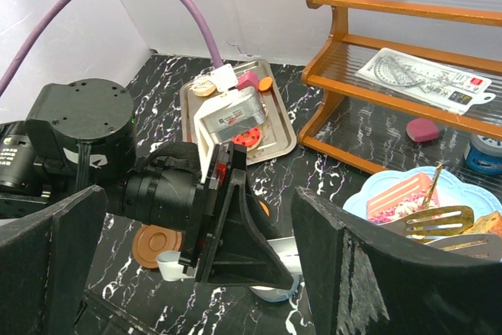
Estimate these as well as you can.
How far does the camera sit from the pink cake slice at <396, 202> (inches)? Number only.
13.8
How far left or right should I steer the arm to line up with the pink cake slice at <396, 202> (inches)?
right: 8.0
